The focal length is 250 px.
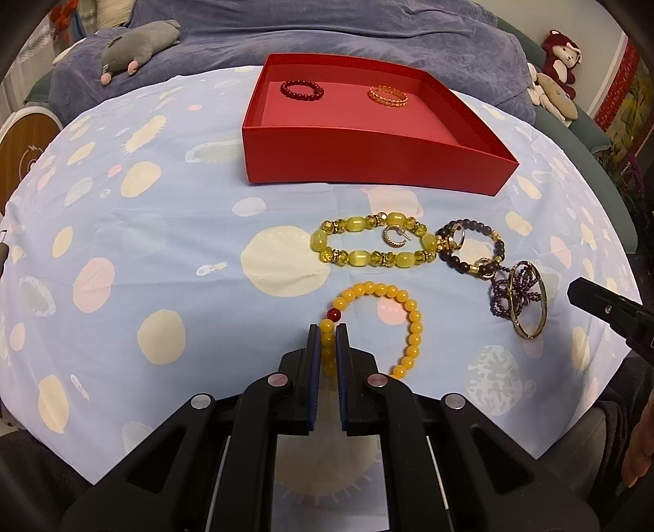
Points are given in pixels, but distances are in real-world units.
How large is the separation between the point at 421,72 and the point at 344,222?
1.064 ft

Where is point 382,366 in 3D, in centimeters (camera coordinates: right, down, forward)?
(3.0, 5.4, 12.7)

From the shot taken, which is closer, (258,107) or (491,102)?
(258,107)

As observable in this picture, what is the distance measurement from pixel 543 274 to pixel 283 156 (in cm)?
25.1

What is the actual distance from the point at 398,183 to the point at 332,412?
0.173 meters

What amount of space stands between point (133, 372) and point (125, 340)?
0.069 ft

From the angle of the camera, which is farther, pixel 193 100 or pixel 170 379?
pixel 193 100

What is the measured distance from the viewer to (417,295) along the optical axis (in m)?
0.150

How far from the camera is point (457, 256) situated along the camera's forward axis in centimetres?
17.0

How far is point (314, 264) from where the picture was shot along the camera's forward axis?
15.2 cm

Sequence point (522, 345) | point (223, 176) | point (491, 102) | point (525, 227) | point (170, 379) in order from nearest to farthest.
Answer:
point (170, 379) → point (522, 345) → point (223, 176) → point (525, 227) → point (491, 102)

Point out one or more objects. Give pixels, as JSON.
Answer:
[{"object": "small hoop earring", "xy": [393, 237]}, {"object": "dark red bead bracelet", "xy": [301, 90]}, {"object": "gold chain bracelet", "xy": [388, 96]}]

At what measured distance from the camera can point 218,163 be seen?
0.188m

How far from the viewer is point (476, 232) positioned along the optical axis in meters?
0.185

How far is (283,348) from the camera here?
12.6 centimetres

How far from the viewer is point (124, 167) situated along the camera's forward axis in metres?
0.180

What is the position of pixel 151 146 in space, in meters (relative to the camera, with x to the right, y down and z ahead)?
(-0.187, -0.127, 0.196)

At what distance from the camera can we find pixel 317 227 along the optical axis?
166mm
